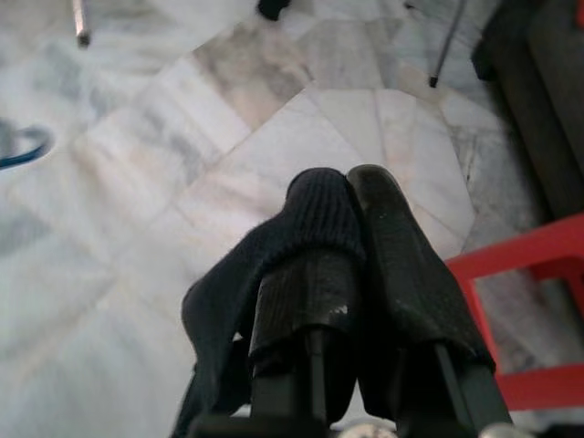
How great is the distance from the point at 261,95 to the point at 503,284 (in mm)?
820

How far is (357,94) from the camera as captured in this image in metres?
1.121

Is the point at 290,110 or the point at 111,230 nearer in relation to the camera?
the point at 111,230

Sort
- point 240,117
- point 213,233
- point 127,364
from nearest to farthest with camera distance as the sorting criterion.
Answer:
point 127,364, point 213,233, point 240,117

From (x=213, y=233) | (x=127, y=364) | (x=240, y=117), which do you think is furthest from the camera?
(x=240, y=117)

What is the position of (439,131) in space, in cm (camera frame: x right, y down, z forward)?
(45.2, -25.6, 113.4)

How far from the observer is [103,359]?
69.3cm

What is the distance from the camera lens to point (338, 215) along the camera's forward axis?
0.066m

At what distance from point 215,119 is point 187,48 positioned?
25.2 cm

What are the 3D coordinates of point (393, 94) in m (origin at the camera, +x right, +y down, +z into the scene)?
(0.319, -0.379, 1.160)

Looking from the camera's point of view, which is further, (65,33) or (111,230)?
(65,33)

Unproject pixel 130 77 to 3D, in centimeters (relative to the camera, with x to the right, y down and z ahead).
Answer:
(-41.7, -35.7, 95.2)

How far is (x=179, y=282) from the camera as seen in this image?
0.781 metres

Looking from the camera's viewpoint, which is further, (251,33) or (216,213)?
(251,33)

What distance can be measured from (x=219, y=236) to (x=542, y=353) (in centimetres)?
82.4

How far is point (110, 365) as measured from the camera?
69.1 cm

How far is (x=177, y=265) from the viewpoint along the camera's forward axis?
79.1 centimetres

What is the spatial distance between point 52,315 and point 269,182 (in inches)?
20.89

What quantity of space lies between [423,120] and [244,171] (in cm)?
59.9

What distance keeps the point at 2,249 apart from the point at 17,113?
1.073 feet

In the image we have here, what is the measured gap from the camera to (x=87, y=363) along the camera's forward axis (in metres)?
0.684

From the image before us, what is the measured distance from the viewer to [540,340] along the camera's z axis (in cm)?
90.9

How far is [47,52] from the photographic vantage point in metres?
0.923
